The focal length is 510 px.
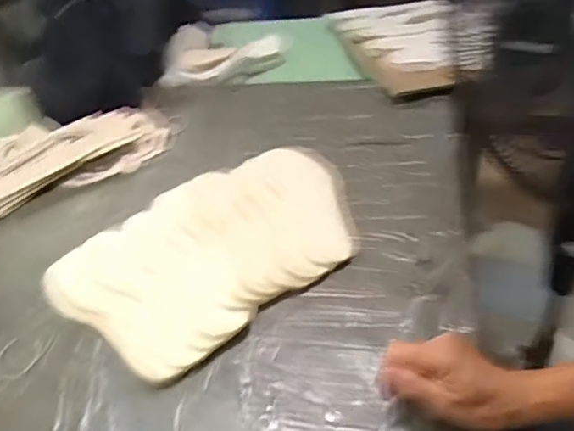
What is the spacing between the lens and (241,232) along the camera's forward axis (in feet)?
2.065

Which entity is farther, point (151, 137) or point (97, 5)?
point (97, 5)

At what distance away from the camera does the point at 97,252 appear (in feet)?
2.096

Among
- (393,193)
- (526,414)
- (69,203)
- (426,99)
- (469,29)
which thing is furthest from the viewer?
(469,29)

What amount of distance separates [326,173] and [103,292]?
1.101 ft

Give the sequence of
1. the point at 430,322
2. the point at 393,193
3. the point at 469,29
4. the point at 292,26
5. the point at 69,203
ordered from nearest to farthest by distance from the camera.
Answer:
the point at 430,322
the point at 393,193
the point at 69,203
the point at 469,29
the point at 292,26

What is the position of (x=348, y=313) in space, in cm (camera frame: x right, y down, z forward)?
(6.4, 10.3, 53.6)

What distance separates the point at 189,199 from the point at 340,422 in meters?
0.361

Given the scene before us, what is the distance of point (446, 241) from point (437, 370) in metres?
0.213

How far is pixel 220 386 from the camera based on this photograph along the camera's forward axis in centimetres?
48.8

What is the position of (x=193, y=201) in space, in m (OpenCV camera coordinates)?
(-0.127, -0.019, 0.681)

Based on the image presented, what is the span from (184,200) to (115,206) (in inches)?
4.58

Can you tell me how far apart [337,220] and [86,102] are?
0.594 metres

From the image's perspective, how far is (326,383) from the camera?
47.8 cm

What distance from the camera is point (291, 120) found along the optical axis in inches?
32.26

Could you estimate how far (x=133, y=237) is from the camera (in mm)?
649

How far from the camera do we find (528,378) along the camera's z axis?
1.385ft

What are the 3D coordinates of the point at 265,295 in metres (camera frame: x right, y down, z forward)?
(-0.023, 0.087, 0.548)

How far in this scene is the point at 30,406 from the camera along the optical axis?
1.639 feet

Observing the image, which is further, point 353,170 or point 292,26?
point 292,26

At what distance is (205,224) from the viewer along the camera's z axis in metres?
0.646

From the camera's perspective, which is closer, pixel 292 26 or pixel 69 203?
pixel 69 203

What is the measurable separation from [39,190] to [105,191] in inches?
4.15
